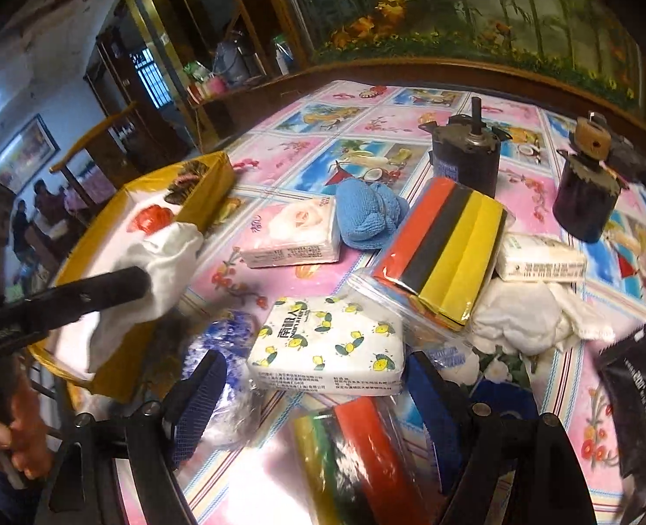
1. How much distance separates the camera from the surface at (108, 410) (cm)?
15.1 cm.
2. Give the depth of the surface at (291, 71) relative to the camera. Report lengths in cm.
127.3 cm.
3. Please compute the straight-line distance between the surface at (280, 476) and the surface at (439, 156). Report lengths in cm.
24.1 cm.
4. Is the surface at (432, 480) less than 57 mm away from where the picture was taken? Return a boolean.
False
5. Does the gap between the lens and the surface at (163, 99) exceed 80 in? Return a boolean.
True
